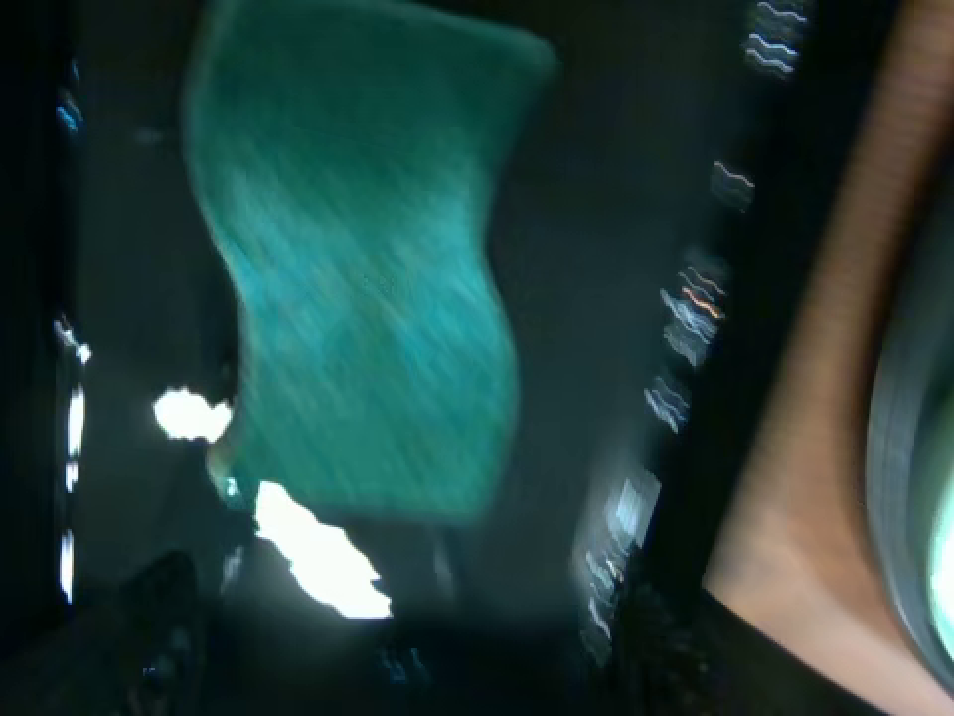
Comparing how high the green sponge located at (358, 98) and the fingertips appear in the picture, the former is higher.
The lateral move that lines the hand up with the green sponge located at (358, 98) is 10 mm left.
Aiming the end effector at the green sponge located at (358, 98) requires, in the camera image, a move up.
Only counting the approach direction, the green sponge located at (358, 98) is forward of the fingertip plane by 73 mm.
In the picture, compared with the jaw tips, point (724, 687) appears lower.
